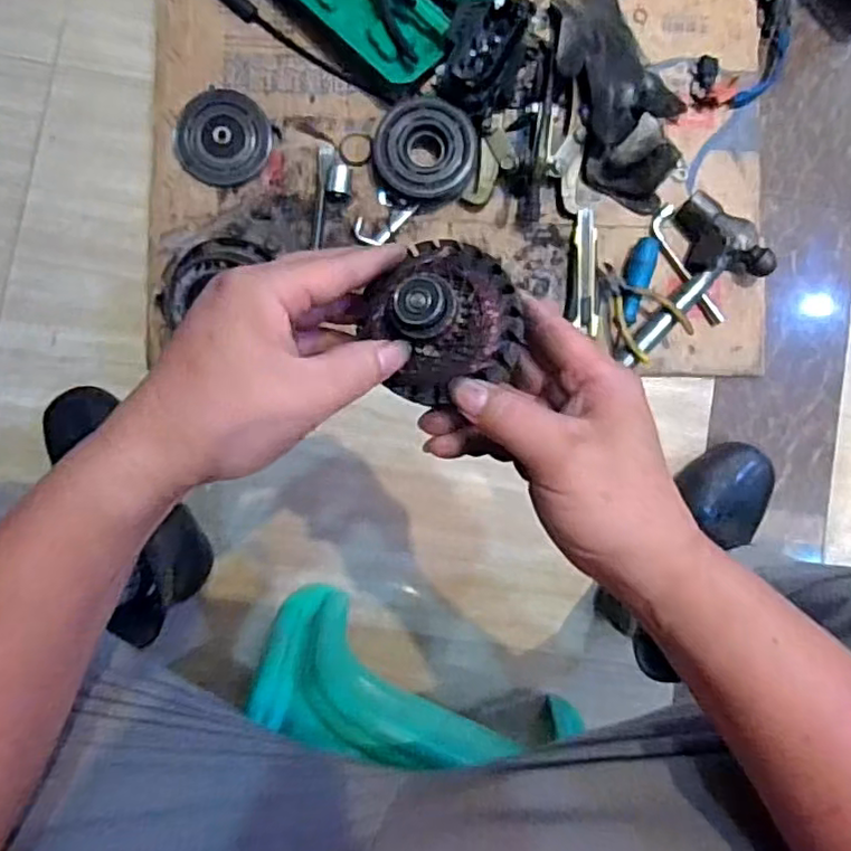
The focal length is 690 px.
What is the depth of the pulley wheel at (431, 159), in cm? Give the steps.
Endpoints: (424, 96), (424, 207)
True span ≈ 12.3 cm
Span in pixels = 207 − 96 = 111 px
Distance = focal length × true span / span in pixels = 690 × 12.3 / 111 = 76.5 cm
